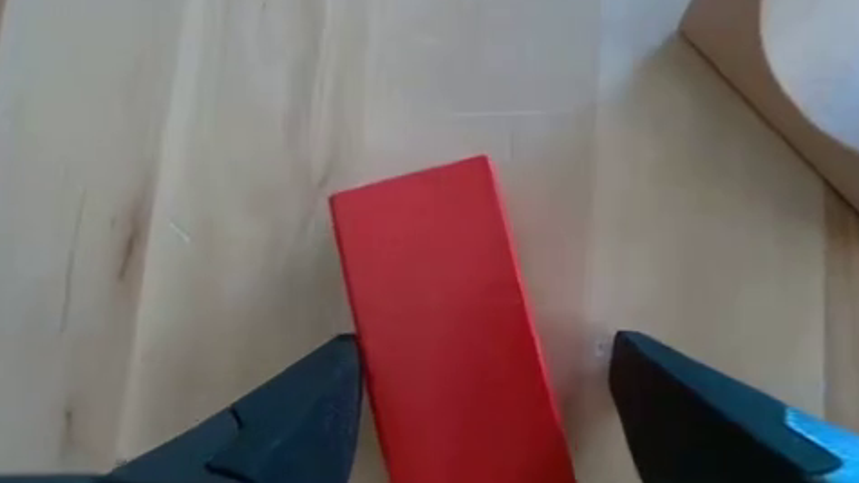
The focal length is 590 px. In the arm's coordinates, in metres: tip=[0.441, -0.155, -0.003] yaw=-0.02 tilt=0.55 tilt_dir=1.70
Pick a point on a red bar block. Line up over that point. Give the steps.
Red bar block: pixel (449, 364)
Going straight down, the gripper lands at: (497, 357)
Error right in the picture ≈ -0.008 m
Error up in the picture ≈ -0.001 m
Picture right, in the arm's axes = (cos(yaw), sin(yaw)) = (cos(-0.02), sin(-0.02)) = (1.000, -0.020)
Picture up, in the arm's axes = (-sin(yaw), cos(yaw)) = (0.020, 1.000)
Move = error right × picture right + error up × picture up = -0.008 × (1.000, -0.020) + (-0.001) × (0.020, 1.000) = (-0.008, -0.001) m
New position = tip + move = (0.441, -0.155) + (-0.008, -0.001) = (0.433, -0.156) m
Length of the move = √((-0.008)² + (-0.001)²) = 0.008 m
Lined up before moving (within 0.02 m)? 0.008 < 0.02, so yes
